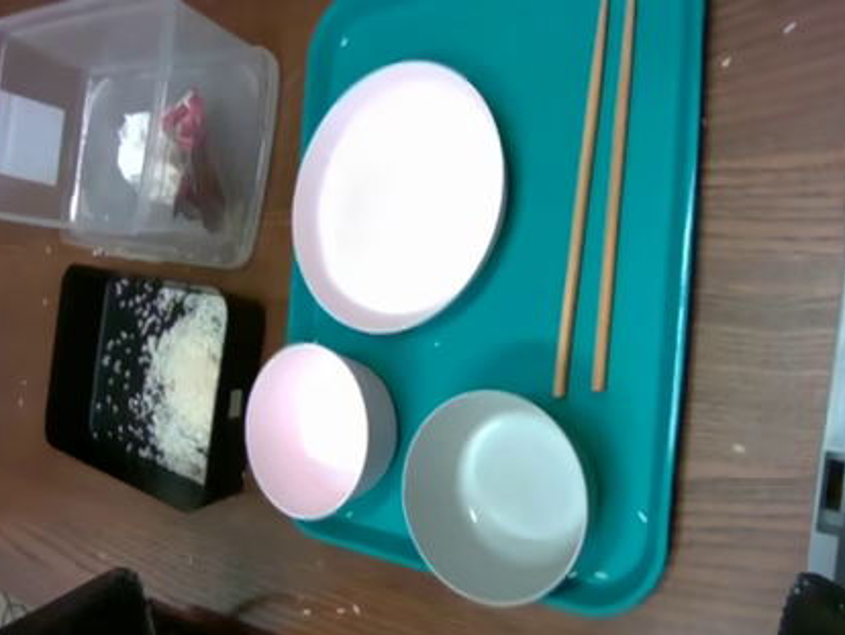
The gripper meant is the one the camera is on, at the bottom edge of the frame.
Fingertips to the white bowl at (496, 497): how far?
Options: 0.990 m | 0.326 m | 0.187 m | 0.568 m
0.326 m
Should the jaws be shifted right to match up with the pink bowl at (319, 411)?
Options: Yes | No
No
Estimate the camera's range to the pink bowl at (319, 411).
Options: 0.493 m | 0.923 m
0.493 m
